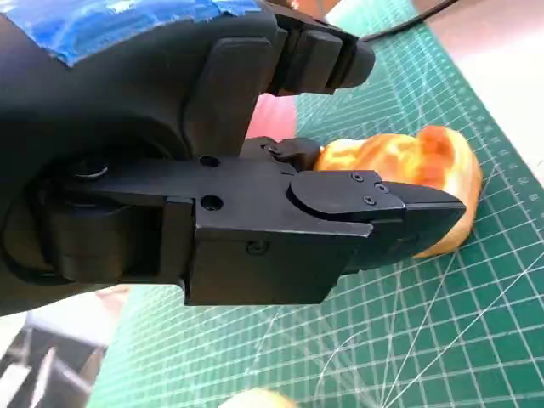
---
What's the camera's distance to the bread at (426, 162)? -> Around 139 mm
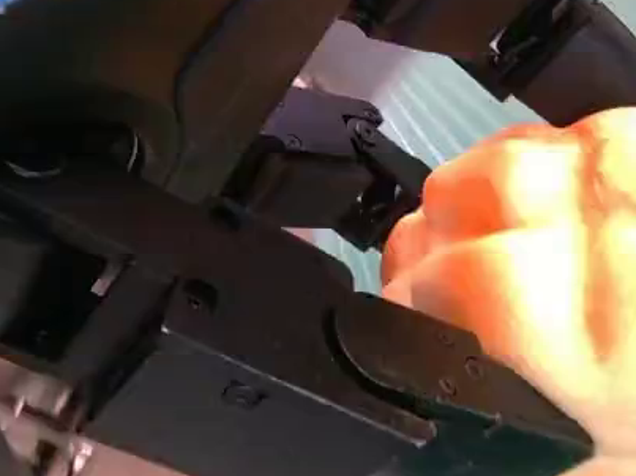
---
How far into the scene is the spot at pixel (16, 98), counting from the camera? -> Around 58 mm
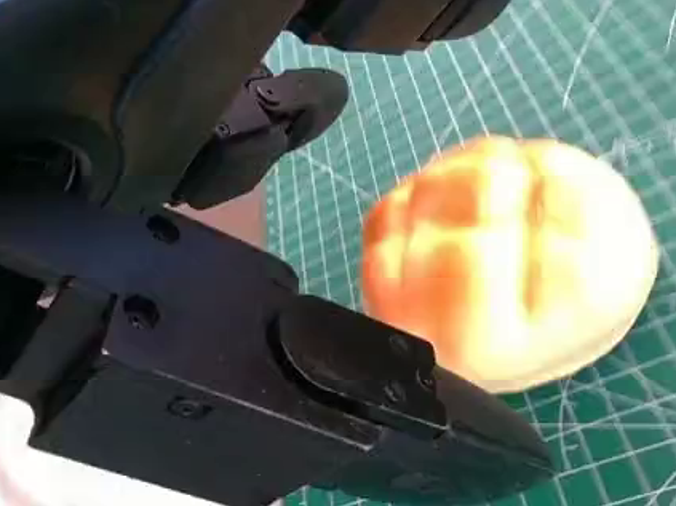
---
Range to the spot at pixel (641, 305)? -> Around 156 mm
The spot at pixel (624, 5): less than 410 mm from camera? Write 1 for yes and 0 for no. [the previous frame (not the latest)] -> 1
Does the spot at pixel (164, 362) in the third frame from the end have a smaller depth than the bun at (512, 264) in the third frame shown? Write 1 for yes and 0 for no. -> 0
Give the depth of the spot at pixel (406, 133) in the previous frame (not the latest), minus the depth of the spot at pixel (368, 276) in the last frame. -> 177 mm
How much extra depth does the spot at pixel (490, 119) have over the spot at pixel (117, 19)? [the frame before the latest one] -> Around 218 mm
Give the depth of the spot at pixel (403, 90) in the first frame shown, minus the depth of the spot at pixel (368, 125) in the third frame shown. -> -41 mm
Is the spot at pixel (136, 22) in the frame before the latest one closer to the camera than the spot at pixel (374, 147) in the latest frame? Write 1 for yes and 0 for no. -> 1
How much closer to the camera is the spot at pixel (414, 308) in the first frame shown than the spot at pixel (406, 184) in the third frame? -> 36 mm
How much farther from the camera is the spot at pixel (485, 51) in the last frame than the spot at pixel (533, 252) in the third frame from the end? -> 131 mm
